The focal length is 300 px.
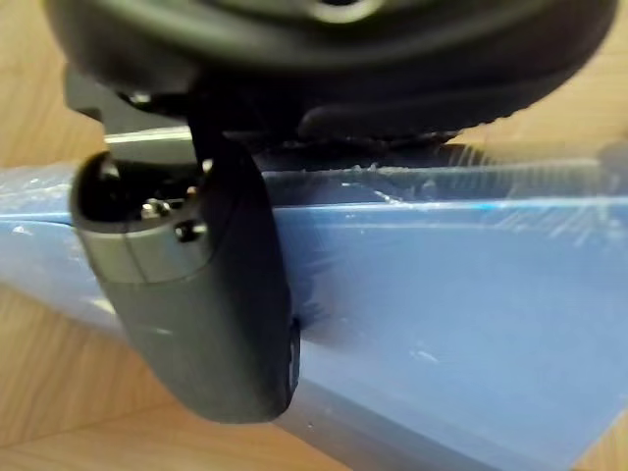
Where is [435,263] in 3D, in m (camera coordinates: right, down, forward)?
(0.030, 0.006, 0.078)

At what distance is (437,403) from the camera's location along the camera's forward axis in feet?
0.366

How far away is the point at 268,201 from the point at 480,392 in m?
0.096

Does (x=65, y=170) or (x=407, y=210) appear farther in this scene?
(x=65, y=170)

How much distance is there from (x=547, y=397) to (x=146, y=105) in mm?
135

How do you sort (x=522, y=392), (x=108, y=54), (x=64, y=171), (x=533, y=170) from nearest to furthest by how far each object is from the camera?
(x=108, y=54) < (x=533, y=170) < (x=522, y=392) < (x=64, y=171)

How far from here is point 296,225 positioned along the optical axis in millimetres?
80

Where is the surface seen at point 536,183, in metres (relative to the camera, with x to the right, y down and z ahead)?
(0.048, -0.013, 0.066)

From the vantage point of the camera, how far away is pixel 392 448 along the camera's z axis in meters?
0.146

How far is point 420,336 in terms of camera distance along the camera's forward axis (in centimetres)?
9.5

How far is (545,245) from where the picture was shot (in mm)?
68

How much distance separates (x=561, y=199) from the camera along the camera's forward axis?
0.208ft

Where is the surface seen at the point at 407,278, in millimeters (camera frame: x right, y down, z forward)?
(24, 11, 83)

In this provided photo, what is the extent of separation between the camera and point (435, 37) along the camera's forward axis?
0.040 meters

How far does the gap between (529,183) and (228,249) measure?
0.220ft

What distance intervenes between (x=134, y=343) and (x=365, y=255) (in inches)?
2.36

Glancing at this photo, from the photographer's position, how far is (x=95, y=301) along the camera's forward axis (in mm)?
172

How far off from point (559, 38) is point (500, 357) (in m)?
0.085

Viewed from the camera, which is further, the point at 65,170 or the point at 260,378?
the point at 65,170

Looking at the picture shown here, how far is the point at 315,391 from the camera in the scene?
128mm

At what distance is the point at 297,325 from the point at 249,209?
0.177 ft

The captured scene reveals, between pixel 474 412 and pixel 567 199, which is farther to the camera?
pixel 474 412

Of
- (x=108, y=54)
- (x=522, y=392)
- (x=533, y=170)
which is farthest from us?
(x=522, y=392)
